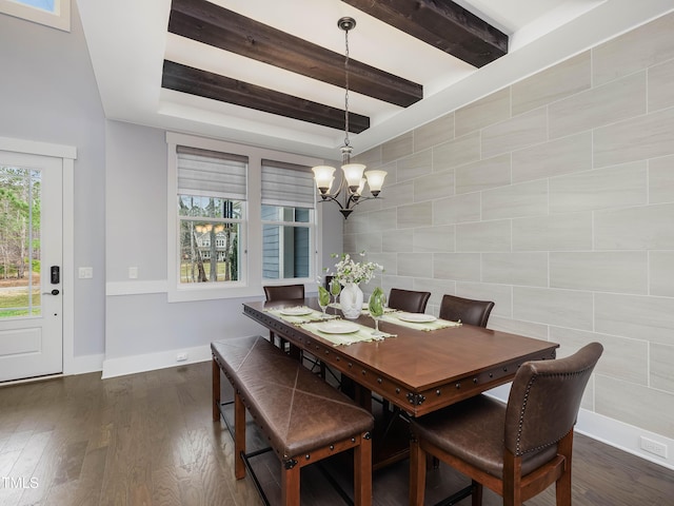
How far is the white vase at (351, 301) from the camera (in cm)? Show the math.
Opposite edges: (351, 282), (351, 319)
Actual size ≈ 27.0 cm
Size in pixels = 319 − 282 = 37 px
Focal length ≈ 320 px
Depth = focal length × actual size ÷ size in pixels = 320 × 27.0 ÷ 37 = 233.5 cm
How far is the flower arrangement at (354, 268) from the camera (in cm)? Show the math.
Opposite edges: (332, 270), (383, 267)
Actual size ≈ 36.3 cm
Size in pixels = √((383 − 332)² + (270 − 267)²) = 51 px
Depth = focal length × actual size ÷ size in pixels = 320 × 36.3 ÷ 51 = 227.8 cm
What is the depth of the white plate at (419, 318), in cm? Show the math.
Opposite edges: (397, 316), (437, 319)
Actual size ≈ 28.3 cm
Size in pixels = √((437 − 397)² + (319 − 316)²) = 40 px
Depth = focal length × actual size ÷ size in pixels = 320 × 28.3 ÷ 40 = 226.4 cm
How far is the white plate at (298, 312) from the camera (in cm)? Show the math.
Opposite edges: (279, 311), (313, 311)
Actual size ≈ 26.4 cm
Size in pixels = 313 − 279 = 34 px
Depth = focal length × actual size ÷ size in pixels = 320 × 26.4 ÷ 34 = 248.5 cm
